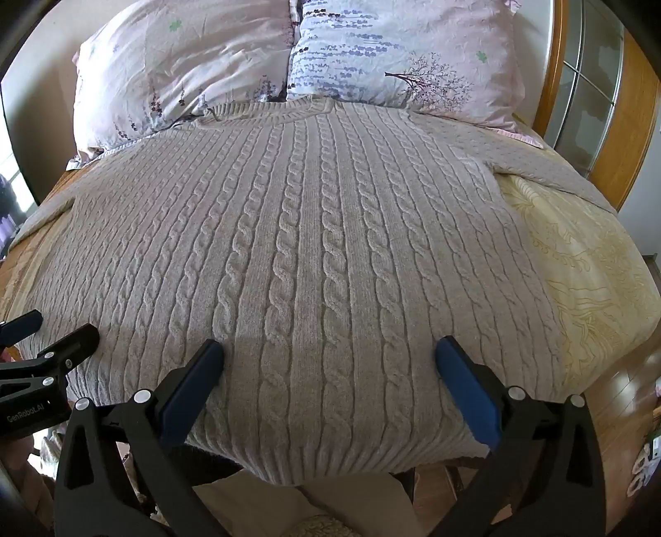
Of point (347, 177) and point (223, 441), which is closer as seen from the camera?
point (223, 441)

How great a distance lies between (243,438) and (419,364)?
80 mm

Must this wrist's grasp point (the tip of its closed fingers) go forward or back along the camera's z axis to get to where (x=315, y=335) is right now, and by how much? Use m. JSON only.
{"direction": "back", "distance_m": 0.021}

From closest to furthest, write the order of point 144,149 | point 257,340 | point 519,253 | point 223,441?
point 223,441 < point 257,340 < point 519,253 < point 144,149

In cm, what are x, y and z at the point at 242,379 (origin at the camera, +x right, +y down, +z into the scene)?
(-3.7, 4.7, 9.6)

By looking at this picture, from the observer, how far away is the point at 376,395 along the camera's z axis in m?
0.092

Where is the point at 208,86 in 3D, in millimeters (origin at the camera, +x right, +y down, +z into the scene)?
(-199, -300, 302)

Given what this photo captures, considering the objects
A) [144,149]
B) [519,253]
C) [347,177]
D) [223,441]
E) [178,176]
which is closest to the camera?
[223,441]

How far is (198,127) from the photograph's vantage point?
313 mm

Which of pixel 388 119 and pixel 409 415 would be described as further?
pixel 388 119

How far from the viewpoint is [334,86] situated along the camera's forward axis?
1.016 feet

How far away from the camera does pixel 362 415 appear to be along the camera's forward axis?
0.087 m

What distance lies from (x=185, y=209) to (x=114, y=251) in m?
0.071

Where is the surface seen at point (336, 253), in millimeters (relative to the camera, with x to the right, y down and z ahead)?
(4, -8, 140)

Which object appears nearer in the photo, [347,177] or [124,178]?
[347,177]

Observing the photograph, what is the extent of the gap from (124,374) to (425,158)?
0.287 m

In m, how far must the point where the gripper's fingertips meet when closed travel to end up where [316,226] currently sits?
0.067

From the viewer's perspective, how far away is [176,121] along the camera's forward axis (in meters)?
0.341

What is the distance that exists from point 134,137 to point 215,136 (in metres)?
0.248

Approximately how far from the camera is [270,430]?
0.083 m

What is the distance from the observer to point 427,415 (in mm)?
85

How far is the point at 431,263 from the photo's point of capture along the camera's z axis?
0.440ft

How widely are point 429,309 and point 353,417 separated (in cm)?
6.2

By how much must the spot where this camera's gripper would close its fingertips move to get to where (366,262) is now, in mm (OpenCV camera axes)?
(18, -40, 6)

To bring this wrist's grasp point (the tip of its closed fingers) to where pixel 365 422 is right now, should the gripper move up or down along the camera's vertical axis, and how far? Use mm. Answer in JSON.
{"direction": "down", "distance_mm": 23}

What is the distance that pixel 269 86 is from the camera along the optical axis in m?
0.327

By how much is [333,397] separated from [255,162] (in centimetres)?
20.7
